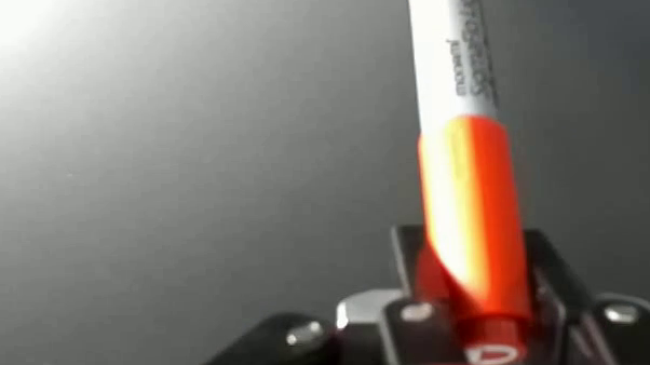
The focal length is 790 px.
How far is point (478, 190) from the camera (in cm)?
15.5
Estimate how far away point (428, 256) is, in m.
0.15
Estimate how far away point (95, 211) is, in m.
0.28
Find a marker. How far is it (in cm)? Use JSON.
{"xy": [464, 147], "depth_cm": 16.0}
